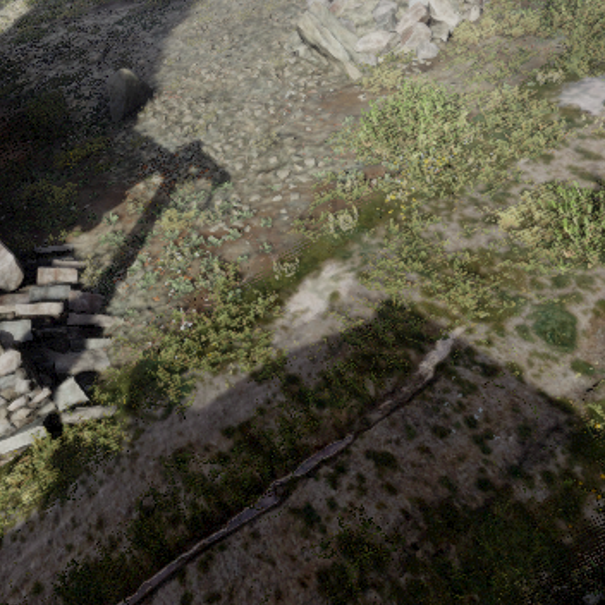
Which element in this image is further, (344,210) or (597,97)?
(597,97)

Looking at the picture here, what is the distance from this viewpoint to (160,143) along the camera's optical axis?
1098 cm

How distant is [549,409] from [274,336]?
122 inches

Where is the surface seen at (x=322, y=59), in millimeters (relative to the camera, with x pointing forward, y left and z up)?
(11907, -325, 5192)

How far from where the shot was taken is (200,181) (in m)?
9.82

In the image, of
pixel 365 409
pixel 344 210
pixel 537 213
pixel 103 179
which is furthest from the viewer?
pixel 103 179

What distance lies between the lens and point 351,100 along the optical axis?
35.3 feet

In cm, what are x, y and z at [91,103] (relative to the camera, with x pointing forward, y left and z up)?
(1293, 525, 491)

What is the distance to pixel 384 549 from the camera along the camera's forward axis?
208 inches

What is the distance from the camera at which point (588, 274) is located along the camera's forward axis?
7133 mm

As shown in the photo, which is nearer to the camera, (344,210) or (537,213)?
(537,213)

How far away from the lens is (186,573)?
209 inches

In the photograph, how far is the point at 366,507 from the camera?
5.55 m

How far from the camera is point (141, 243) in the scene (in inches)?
349

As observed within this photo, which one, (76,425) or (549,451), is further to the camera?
(76,425)

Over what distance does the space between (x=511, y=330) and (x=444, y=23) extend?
7848 millimetres

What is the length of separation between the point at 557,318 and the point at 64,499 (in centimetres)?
595

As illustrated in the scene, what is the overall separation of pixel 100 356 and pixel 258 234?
307cm

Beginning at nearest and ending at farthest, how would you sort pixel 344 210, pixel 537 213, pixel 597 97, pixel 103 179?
pixel 537 213, pixel 344 210, pixel 597 97, pixel 103 179

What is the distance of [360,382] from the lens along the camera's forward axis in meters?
6.53

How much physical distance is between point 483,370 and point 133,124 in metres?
9.14

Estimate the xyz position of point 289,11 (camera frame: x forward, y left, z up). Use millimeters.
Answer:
(14475, 445, 7630)

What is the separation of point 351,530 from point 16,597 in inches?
136
